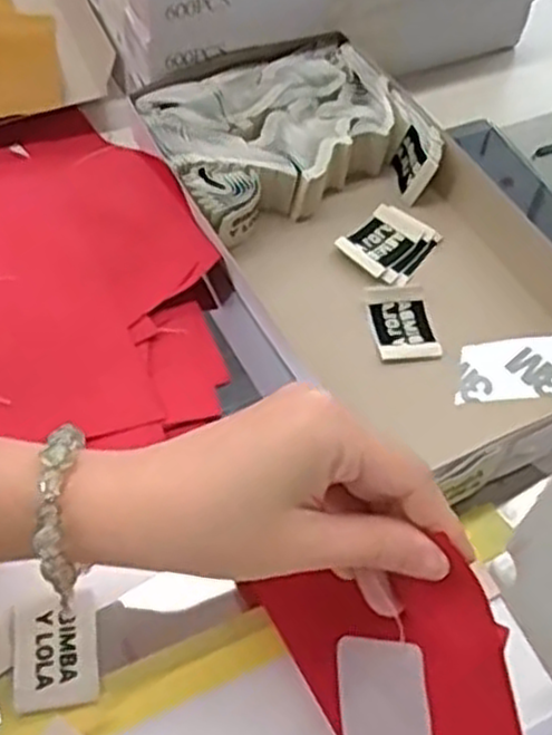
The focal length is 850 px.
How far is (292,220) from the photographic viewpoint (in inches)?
20.71

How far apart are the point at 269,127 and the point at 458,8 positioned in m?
0.198

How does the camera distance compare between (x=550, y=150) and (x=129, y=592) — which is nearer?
(x=129, y=592)

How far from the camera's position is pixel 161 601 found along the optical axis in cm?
39.2

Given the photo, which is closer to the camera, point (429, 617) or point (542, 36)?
point (429, 617)

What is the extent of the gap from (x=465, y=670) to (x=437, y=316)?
0.228 m

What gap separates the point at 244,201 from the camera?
0.487 m

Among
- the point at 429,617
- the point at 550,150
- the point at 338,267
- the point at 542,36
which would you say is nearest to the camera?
the point at 429,617

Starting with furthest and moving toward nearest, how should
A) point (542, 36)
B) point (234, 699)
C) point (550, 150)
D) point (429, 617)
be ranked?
point (542, 36), point (550, 150), point (234, 699), point (429, 617)

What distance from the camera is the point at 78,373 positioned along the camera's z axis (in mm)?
432

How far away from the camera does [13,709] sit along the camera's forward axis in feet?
1.172

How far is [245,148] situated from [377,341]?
5.66 inches

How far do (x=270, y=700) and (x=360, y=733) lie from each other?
44 millimetres

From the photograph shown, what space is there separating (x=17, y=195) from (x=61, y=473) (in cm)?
28.9

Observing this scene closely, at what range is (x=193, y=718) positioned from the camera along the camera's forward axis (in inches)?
14.26

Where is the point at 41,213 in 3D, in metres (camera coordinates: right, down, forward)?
(-0.142, -0.094, 0.514)

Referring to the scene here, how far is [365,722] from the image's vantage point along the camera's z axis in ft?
1.111

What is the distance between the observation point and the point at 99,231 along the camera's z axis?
510 mm

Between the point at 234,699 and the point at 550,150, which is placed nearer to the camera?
the point at 234,699

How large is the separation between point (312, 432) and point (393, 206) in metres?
0.283

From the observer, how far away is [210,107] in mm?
533

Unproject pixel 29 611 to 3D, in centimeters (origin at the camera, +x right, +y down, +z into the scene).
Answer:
(-10.9, 10.8, 37.9)

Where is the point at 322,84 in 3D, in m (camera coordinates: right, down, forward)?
(0.031, -0.185, 0.553)
